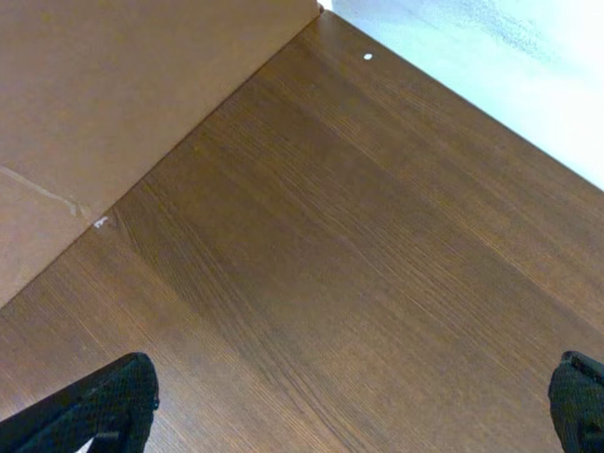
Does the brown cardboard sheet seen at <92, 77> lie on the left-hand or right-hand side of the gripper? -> Left
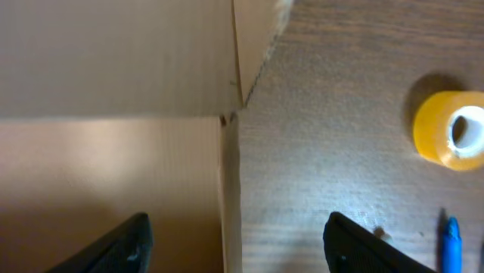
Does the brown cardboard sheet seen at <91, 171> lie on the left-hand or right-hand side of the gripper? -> Left
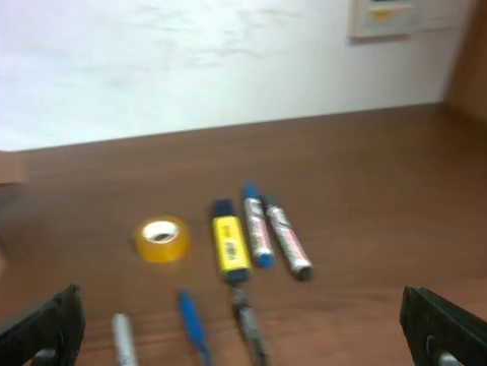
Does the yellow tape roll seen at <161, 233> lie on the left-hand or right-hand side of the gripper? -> Left
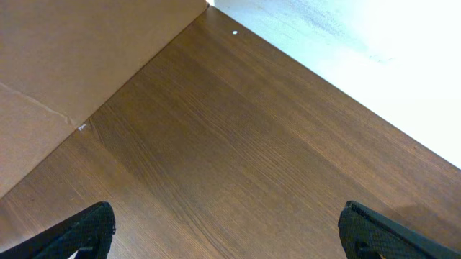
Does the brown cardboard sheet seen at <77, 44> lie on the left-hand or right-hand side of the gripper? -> Left
